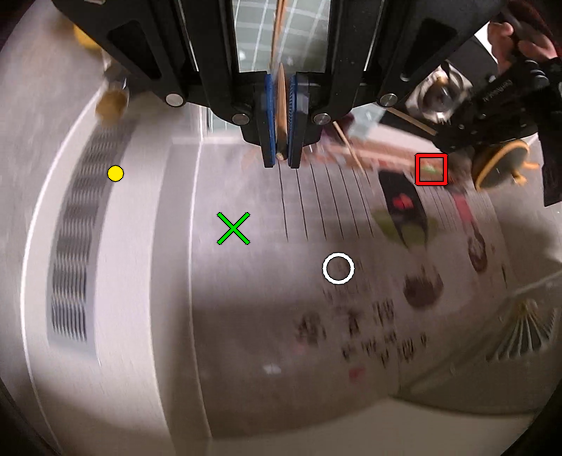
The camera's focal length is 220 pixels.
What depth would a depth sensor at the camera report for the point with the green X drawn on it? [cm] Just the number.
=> 40.2
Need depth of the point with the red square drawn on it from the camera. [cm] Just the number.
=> 66.5
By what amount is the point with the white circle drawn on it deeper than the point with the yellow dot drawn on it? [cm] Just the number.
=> 22.7
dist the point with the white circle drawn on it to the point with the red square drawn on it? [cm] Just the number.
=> 59.4
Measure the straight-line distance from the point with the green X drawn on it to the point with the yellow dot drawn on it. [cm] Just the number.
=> 24.7
